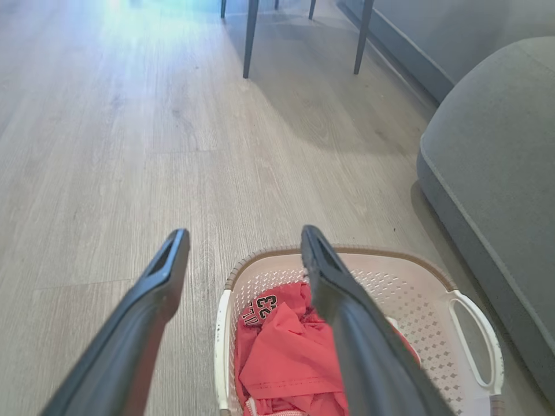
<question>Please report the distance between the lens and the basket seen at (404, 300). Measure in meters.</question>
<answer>It's 0.43 meters away.</answer>
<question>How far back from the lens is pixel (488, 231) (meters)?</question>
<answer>0.45 meters or so.</answer>
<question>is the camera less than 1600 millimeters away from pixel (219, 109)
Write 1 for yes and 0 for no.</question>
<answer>1</answer>
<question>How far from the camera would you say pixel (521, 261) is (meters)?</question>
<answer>Close to 0.41 meters.</answer>
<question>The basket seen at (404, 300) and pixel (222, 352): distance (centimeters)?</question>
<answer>My estimate is 28 centimeters.</answer>
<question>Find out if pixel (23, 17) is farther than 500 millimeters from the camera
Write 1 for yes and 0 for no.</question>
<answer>1</answer>
